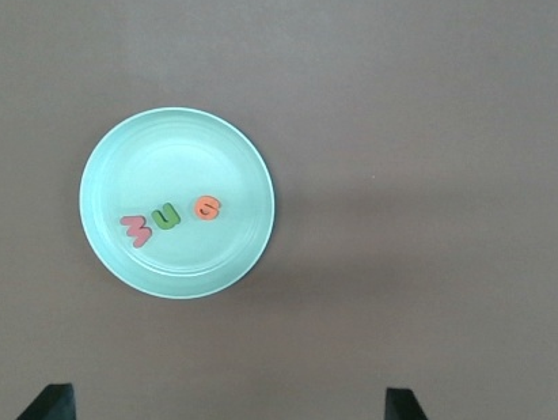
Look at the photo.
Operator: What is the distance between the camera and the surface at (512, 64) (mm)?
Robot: approximately 530mm
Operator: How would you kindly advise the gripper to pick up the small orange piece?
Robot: Pinch it gently by its edges
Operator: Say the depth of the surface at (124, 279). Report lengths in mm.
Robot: approximately 550mm
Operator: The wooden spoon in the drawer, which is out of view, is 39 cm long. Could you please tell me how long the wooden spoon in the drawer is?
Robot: 39 cm long
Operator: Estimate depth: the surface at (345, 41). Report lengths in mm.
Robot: approximately 525mm
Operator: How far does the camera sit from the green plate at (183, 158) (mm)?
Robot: approximately 545mm
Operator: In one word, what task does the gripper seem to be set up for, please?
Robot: Pick-and-place
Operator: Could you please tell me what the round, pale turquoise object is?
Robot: It looks like a shallow plate.
